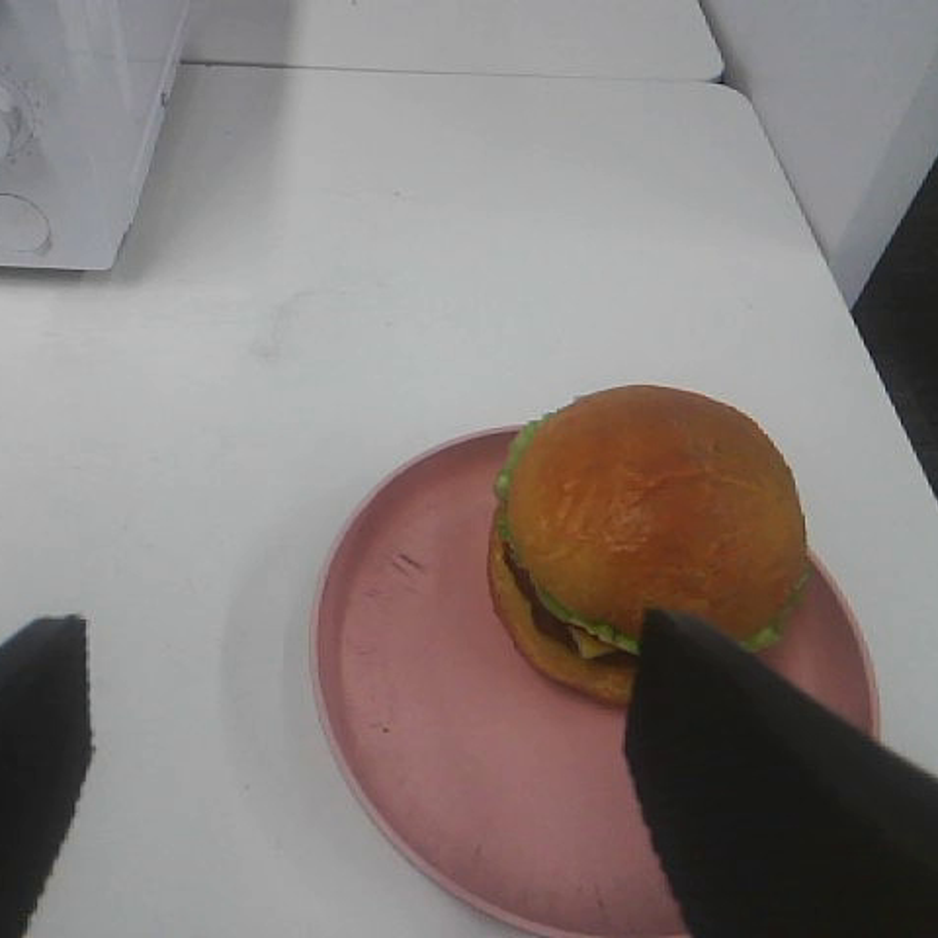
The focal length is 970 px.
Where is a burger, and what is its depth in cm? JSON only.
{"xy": [653, 534], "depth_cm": 30.9}
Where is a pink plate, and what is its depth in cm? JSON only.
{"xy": [421, 684], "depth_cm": 36.5}
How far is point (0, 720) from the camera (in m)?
0.09
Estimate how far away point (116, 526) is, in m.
0.41
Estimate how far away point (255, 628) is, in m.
0.38
